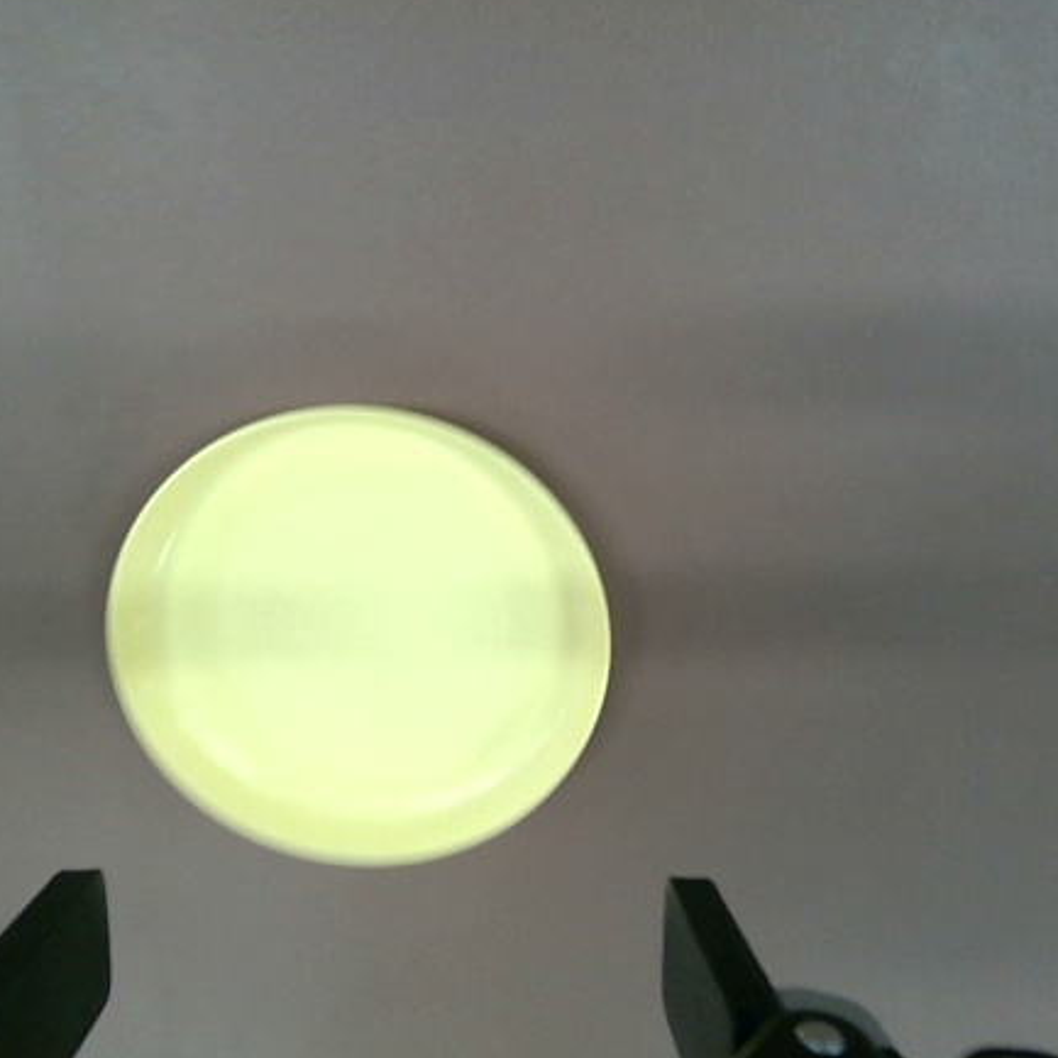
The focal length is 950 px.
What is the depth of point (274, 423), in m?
0.325
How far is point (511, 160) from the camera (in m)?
0.305
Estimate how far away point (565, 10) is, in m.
0.290
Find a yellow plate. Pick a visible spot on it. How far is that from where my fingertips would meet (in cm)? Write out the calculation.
Where the fingertips would meet: at (395, 900), depth ≈ 16.4 cm
Yellow plate: at (357, 626), depth ≈ 36.1 cm
Ahead = object depth − fingertip depth = 36.1 − 16.4 = 19.7 cm
Right of the fingertips ≈ -2.7 cm
Down from the fingertips ≈ -3.3 cm
Distance = √(ahead² + right² + down²) = √(19.7² + (-2.7)² + (-3.3)²) = 20.2 cm
